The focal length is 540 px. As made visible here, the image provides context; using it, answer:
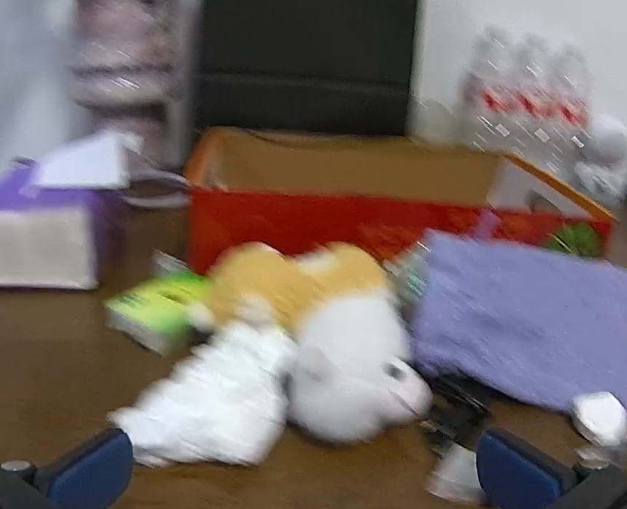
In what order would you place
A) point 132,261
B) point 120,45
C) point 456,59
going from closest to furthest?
point 132,261, point 120,45, point 456,59

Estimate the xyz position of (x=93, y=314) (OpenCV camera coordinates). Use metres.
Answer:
(-0.141, 0.037, 0.327)

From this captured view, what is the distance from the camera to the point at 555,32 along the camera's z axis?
2.289ft

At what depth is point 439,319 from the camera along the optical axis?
272 millimetres

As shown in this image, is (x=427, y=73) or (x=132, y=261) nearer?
(x=132, y=261)

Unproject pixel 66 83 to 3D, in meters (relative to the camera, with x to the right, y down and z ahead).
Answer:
(-0.333, -0.238, 0.659)

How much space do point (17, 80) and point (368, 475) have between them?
699mm

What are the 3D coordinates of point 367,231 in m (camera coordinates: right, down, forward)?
(0.037, -0.016, 0.364)

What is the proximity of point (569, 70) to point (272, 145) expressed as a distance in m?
0.457

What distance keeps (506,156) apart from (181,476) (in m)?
0.500

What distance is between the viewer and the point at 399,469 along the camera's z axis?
0.224 metres

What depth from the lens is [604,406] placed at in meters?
0.249

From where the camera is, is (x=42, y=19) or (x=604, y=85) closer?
(x=42, y=19)

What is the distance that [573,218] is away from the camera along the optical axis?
14.69 inches

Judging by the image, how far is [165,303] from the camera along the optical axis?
30.4 cm

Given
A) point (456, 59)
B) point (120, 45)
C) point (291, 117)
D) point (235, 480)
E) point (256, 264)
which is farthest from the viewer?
point (456, 59)

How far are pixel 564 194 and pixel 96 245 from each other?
39.5 cm

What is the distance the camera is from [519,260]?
0.971ft

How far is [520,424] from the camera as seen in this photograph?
0.835ft

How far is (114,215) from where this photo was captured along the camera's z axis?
15.66 inches

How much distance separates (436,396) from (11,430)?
21.3cm

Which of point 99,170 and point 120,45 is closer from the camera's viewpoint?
point 99,170

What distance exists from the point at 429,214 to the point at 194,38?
1.468ft
